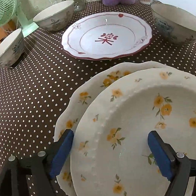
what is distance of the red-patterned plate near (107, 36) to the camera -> Estimated at 21.3 cm.
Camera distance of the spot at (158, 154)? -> About 7.6 cm.
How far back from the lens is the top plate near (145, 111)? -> The camera is 11.8 cm from the top plate near (145, 111).
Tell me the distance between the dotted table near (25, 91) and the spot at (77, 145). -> Just about 17.1 cm.
